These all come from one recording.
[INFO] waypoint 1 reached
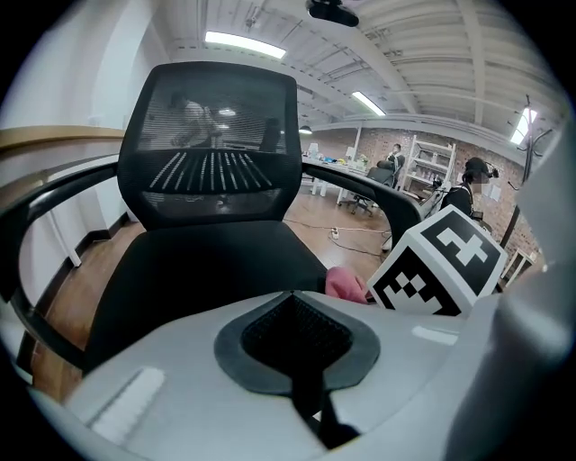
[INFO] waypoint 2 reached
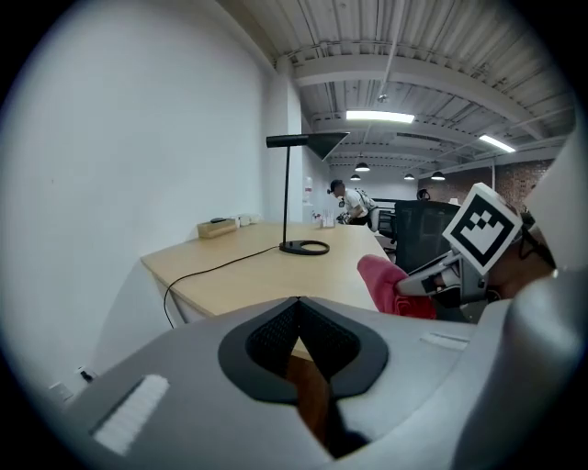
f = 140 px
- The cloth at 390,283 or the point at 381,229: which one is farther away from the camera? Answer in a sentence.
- From the camera's viewpoint, the farther of the cloth at 390,283 and the point at 381,229 is the point at 381,229.
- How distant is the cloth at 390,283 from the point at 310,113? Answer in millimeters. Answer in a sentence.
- The Euclidean distance from the point at 310,113 to the cloth at 390,283 measures 3629 millimetres.
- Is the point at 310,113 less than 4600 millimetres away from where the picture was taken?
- yes
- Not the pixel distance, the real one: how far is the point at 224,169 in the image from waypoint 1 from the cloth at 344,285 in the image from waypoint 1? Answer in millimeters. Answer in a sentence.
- Between the point at 224,169 in the image from waypoint 1 and the cloth at 344,285 in the image from waypoint 1, the distance is 383 millimetres.
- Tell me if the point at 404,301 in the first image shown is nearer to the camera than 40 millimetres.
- no
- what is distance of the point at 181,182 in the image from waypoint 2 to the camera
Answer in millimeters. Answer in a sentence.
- The estimated depth of the point at 181,182 in the image from waypoint 2 from the camera is 641 millimetres.
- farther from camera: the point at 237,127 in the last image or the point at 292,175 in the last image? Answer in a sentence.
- Of the point at 237,127 in the last image and the point at 292,175 in the last image, the one farther from the camera is the point at 292,175 in the last image.
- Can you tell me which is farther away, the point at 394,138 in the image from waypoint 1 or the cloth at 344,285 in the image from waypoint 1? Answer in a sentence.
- When the point at 394,138 in the image from waypoint 1 and the cloth at 344,285 in the image from waypoint 1 are compared by camera distance, the farther is the point at 394,138 in the image from waypoint 1.
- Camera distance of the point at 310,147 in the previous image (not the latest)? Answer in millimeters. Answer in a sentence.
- Judging by eye, the point at 310,147 in the previous image (not the latest) is 2730 millimetres from the camera.
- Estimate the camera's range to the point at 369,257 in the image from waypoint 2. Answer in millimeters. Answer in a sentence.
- Along the camera's viewing axis, the point at 369,257 in the image from waypoint 2 is 244 millimetres out.
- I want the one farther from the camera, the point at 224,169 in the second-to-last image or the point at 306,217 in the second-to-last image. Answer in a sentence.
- Between the point at 224,169 in the second-to-last image and the point at 306,217 in the second-to-last image, the one lying at greater depth is the point at 306,217 in the second-to-last image.
